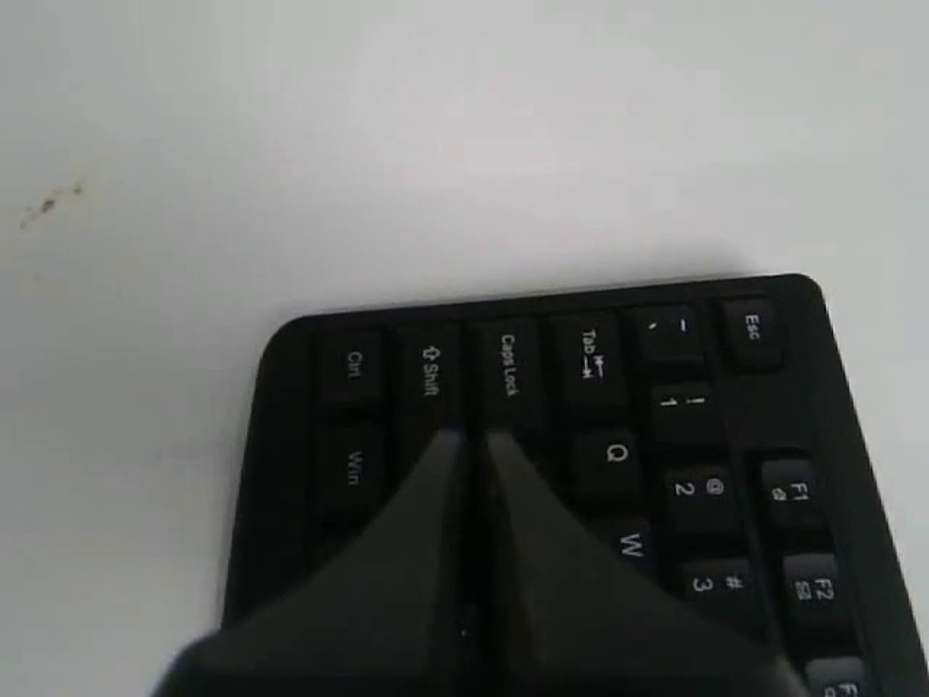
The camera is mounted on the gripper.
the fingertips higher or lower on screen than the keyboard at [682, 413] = lower
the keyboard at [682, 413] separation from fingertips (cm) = 6.4
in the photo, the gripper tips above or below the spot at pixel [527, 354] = below
